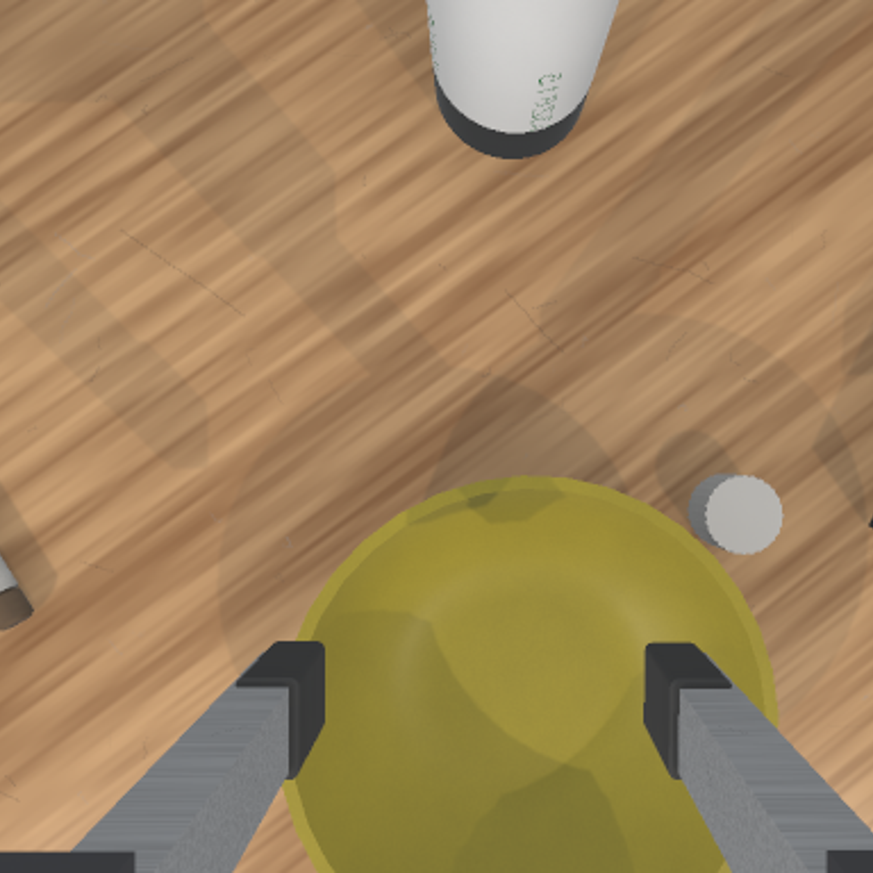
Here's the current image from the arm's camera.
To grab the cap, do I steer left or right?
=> right
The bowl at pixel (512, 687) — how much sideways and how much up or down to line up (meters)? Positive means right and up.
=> 0.007, -0.021
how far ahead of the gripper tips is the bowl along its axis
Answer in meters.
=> 0.049
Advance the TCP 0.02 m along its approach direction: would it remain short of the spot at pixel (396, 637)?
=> Yep
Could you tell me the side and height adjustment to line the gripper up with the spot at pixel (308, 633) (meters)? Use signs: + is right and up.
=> -0.039, 0.003
